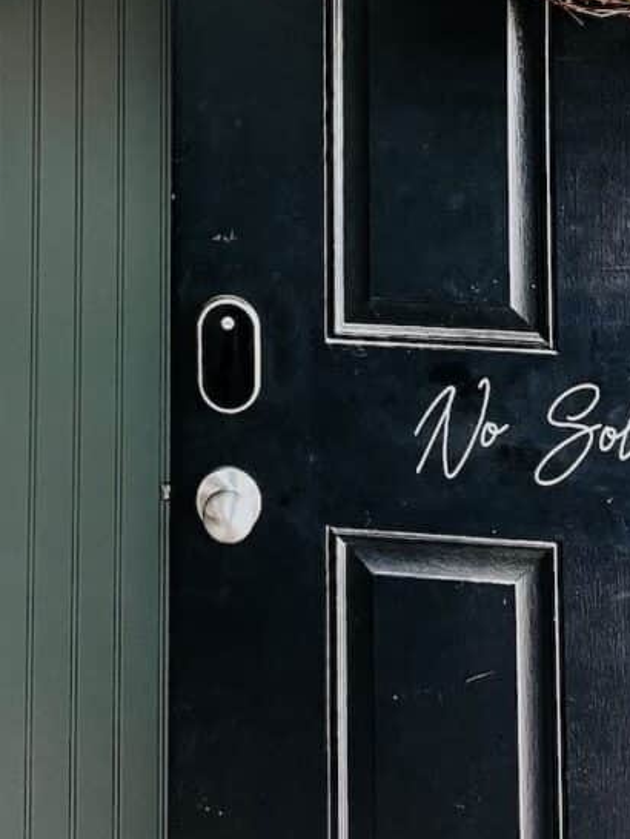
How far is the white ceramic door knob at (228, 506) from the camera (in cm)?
115.2
